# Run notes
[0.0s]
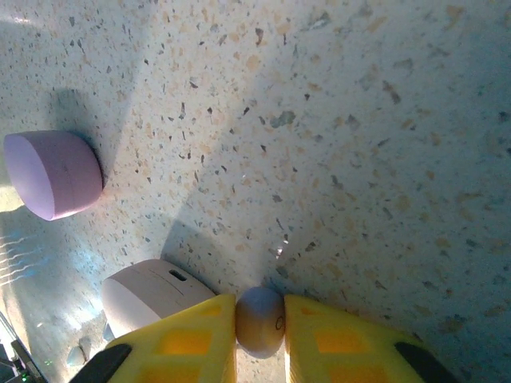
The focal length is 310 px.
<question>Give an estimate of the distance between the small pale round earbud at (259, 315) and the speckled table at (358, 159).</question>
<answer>Straight line: 5.1 centimeters.</answer>
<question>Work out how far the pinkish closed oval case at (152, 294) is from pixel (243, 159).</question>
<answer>Close to 5.7 centimeters.</answer>
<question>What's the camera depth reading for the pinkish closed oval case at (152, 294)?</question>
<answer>The depth is 10.7 centimeters.</answer>
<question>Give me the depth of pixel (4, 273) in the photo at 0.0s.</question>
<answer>Estimated at 43.5 centimeters.</answer>
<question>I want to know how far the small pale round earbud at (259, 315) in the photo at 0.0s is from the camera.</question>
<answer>Estimated at 8.7 centimeters.</answer>
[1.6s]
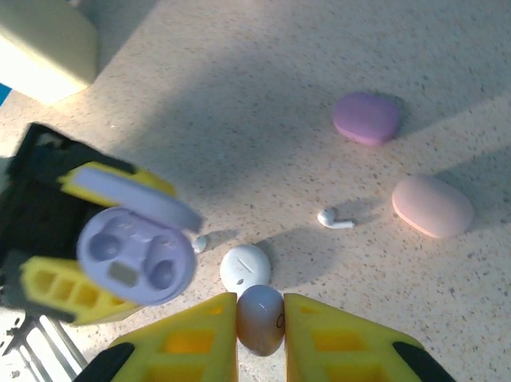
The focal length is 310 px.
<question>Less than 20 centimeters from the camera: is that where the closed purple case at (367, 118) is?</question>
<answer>No</answer>
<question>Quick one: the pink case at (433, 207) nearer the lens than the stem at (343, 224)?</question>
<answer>Yes</answer>
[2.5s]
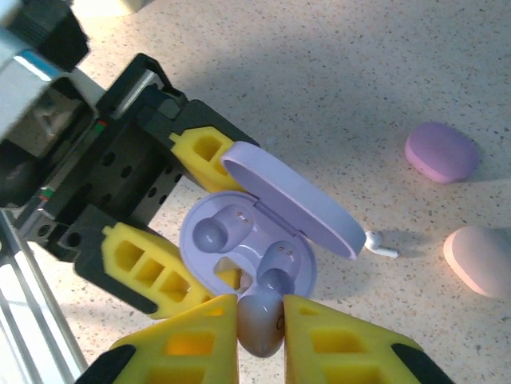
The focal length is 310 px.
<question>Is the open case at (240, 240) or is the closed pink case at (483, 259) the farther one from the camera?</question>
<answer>The closed pink case is further.</answer>
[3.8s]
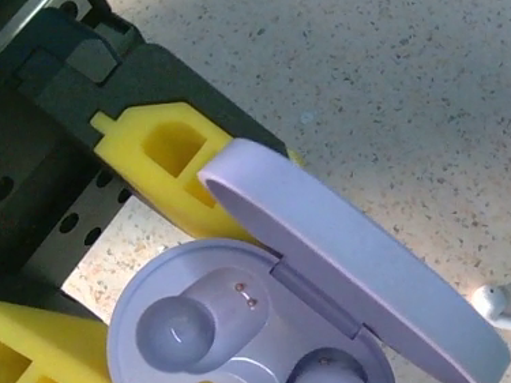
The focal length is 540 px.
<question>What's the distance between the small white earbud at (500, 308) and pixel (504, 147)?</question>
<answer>Best guess: 8.7 centimeters.</answer>
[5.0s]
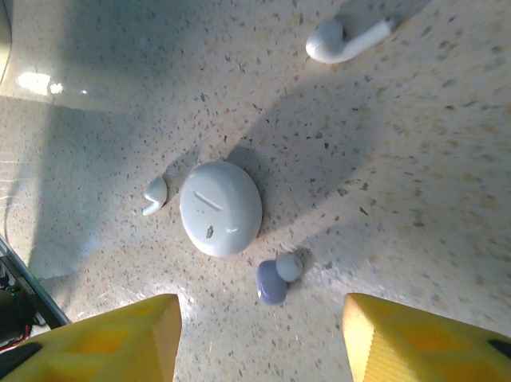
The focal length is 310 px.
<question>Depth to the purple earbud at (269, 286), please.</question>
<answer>Its depth is about 14.5 centimeters.</answer>
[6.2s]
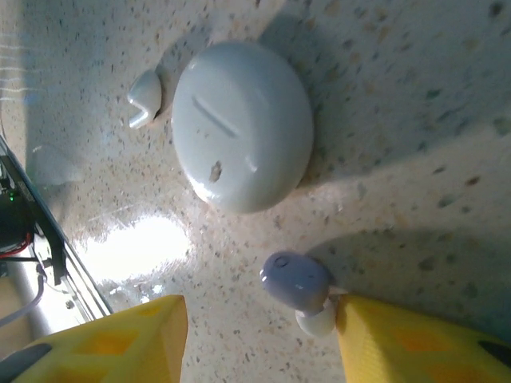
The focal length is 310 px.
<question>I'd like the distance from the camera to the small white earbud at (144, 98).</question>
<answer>I'd estimate 12.9 centimeters.</answer>
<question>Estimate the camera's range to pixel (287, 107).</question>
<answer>Maybe 7.6 centimeters.</answer>
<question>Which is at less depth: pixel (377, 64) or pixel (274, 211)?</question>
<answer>Pixel (377, 64), I think.</answer>
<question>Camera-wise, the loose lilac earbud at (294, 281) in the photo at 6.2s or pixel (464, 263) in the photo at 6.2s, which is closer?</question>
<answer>Pretty sure it's pixel (464, 263) in the photo at 6.2s.</answer>
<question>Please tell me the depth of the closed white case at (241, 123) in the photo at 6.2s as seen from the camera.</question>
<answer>It's roughly 7.8 centimeters from the lens.</answer>
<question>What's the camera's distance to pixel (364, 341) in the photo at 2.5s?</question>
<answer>Roughly 6.4 centimeters.</answer>
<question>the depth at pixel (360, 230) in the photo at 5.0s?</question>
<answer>The depth is 12.9 centimeters.</answer>
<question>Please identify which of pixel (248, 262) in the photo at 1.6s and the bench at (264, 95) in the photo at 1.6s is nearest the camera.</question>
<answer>Pixel (248, 262) in the photo at 1.6s is closest.</answer>
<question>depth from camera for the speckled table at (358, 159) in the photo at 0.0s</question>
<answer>Maybe 6.8 centimeters.</answer>
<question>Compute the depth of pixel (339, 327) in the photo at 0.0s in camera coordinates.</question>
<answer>About 7.1 centimeters from the camera.</answer>
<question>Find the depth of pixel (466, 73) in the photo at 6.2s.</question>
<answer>It's about 6.1 centimeters away.</answer>
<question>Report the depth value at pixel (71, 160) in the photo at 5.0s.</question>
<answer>It's 29.2 centimeters away.</answer>
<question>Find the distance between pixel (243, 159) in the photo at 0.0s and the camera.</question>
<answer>Roughly 9.0 centimeters from the viewpoint.</answer>
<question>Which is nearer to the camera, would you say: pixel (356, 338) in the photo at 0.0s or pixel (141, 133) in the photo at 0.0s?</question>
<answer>Pixel (356, 338) in the photo at 0.0s.</answer>
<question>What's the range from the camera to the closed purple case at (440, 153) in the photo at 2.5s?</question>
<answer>Around 26.5 centimeters.</answer>
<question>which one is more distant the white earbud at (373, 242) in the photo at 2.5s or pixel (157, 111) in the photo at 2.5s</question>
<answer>The white earbud at (373, 242) in the photo at 2.5s is further away.</answer>
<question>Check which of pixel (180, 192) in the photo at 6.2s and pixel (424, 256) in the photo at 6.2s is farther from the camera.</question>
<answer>Pixel (180, 192) in the photo at 6.2s is further away.</answer>
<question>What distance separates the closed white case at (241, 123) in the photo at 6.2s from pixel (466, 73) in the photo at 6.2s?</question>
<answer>Straight line: 4.9 centimeters.</answer>
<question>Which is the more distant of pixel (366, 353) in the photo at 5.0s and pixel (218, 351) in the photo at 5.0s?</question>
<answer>The farther one is pixel (218, 351) in the photo at 5.0s.</answer>
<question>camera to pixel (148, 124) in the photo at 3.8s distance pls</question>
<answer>Pixel (148, 124) in the photo at 3.8s sits about 11.2 centimeters away.</answer>
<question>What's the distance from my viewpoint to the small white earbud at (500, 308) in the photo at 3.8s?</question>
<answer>The depth is 24.2 centimeters.</answer>
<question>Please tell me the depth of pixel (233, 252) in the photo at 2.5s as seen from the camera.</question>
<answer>It's roughly 12.3 centimeters from the lens.</answer>
